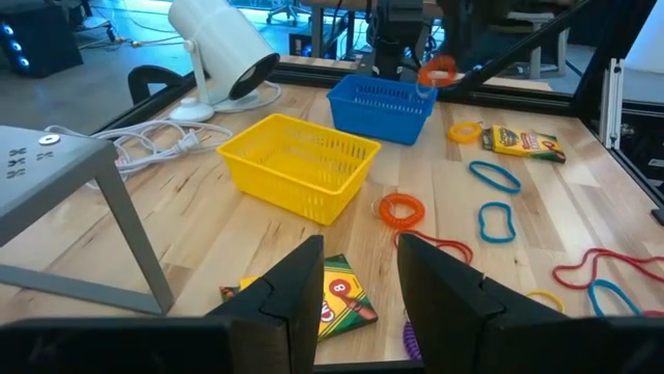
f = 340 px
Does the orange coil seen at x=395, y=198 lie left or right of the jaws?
right
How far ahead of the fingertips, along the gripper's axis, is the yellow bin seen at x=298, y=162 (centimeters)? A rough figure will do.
roughly 33 centimeters
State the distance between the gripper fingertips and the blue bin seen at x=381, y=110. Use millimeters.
roughly 400 millimeters
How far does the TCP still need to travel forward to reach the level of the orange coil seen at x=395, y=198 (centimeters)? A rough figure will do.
roughly 27 centimeters
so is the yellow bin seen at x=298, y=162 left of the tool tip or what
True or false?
true
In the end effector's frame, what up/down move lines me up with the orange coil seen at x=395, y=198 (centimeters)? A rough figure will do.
down 9 centimeters
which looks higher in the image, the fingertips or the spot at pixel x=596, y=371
the fingertips
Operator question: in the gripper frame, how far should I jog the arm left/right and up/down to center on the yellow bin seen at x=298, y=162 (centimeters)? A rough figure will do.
left 6 centimeters; down 6 centimeters
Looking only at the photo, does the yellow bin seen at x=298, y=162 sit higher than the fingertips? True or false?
true
